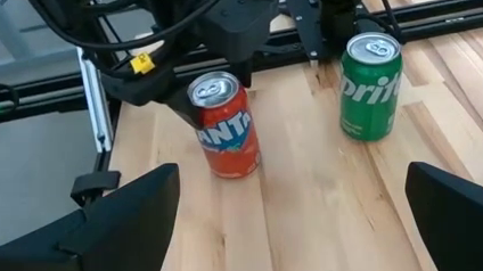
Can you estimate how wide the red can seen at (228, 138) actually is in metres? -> About 0.058 m
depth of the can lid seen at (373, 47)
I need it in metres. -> About 0.392 m
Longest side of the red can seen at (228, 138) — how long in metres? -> About 0.129 m
